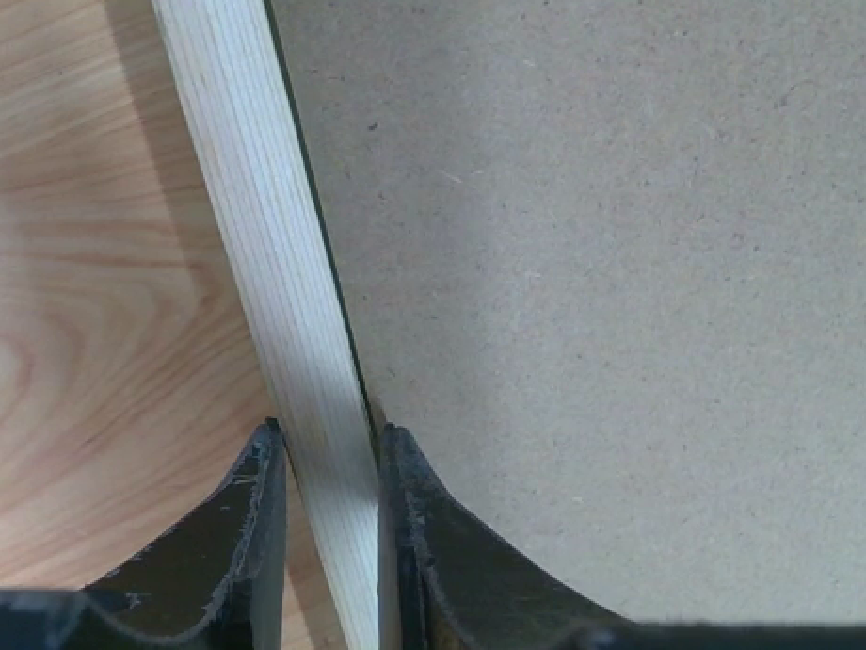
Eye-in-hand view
The arm's lateral step to align the jaws with the brown backing board located at [712, 138] is 6.8 centimeters right.
The brown backing board located at [712, 138] is at a depth of 14.5 centimeters.
